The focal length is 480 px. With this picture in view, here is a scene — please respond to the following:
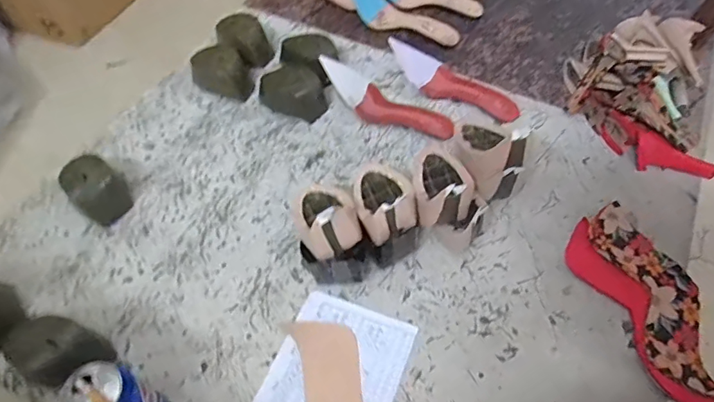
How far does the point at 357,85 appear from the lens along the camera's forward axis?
82.2cm

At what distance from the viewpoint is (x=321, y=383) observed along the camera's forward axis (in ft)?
1.821

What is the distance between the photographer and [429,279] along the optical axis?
25.01 inches

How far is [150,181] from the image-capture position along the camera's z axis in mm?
763

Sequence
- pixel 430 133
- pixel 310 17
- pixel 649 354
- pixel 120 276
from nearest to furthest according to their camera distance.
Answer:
pixel 649 354
pixel 120 276
pixel 430 133
pixel 310 17

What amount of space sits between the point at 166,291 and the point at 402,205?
32.9 centimetres

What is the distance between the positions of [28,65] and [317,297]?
0.707 meters

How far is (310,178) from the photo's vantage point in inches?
29.51

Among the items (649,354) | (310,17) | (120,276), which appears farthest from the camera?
(310,17)

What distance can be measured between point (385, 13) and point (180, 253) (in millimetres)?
597

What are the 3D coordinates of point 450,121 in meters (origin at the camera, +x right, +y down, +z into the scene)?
(0.155, -0.129, 0.786)

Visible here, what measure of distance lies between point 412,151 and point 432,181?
5.70 inches

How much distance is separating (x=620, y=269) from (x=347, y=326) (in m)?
0.374

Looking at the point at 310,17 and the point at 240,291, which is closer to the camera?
the point at 240,291

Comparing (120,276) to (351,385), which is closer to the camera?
(351,385)

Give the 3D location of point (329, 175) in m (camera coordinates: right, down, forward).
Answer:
(-0.040, -0.038, 0.752)

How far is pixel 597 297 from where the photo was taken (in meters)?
0.598

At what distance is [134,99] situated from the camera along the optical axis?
88.3 cm

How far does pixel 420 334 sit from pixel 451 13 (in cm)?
68.9

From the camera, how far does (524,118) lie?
806mm

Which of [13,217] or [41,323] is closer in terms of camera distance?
[41,323]

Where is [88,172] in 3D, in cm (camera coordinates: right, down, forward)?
(-36.3, -3.8, 69.8)

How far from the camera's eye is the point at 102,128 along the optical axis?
83.2 centimetres
